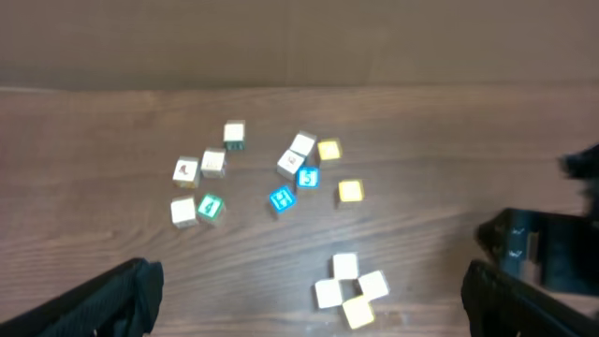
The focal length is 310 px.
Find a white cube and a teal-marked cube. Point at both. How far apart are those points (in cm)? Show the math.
White cube: at (328, 286), depth: about 38.2 cm
Teal-marked cube: at (211, 209), depth: about 41.6 cm
Difference across the image: about 18.3 cm
Depth difference = 41.6 - 38.2 = 3.4 cm
Total distance = sqrt(difference across the image^2 + depth difference^2) = sqrt(18.3^2 + 3.4^2) = 18.6 cm
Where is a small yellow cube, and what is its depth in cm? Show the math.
Position in the image: (358, 312)
Edges: (346, 316), (371, 307)
Apparent size = sqrt((371 - 346)^2 + (316 - 307)^2) = 27 px
Actual size: about 3.2 cm
Distance = focal length * actual size / apparent size = 310 * 3.2 / 27 = 36.7 cm
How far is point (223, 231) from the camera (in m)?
0.435
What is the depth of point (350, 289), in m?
0.410
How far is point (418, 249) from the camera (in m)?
0.439
